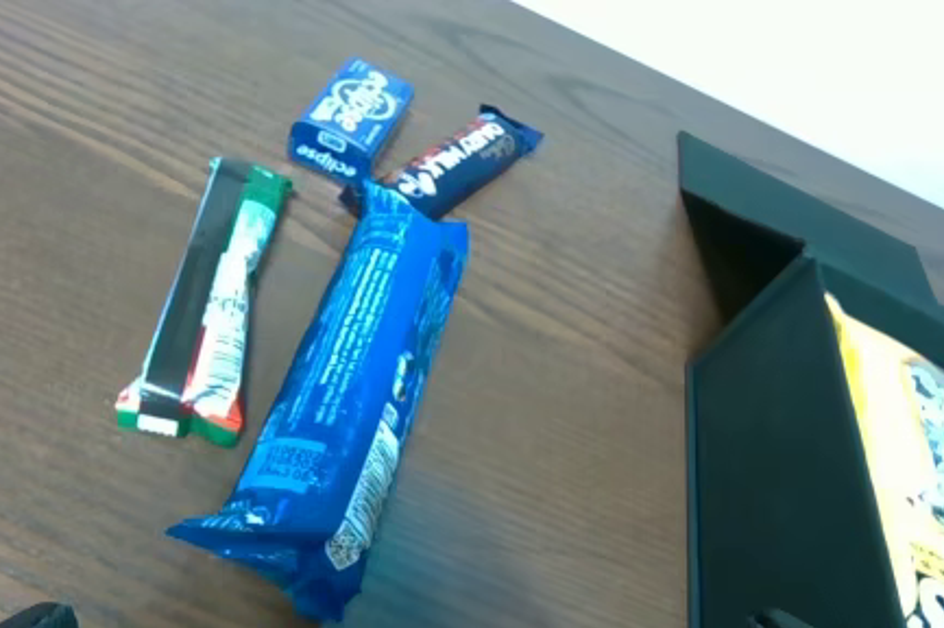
camera to the small blue packet at (x=341, y=131) distance pls
A) 0.324 metres
B) 0.217 metres
A
Measure the width of the small blue packet at (x=341, y=131) from the image.
A) 0.039 metres
B) 0.065 metres
A
In this picture, how far from the camera is the long blue packet at (x=293, y=526)?
A) 0.309 metres
B) 0.512 metres
C) 0.186 metres
C
